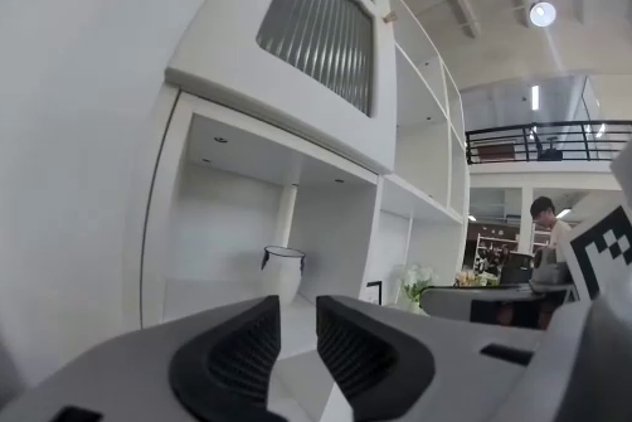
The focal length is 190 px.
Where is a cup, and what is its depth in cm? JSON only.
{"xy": [283, 271], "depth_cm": 30.6}
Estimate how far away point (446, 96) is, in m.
0.53
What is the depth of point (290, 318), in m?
0.28
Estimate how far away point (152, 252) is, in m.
0.13
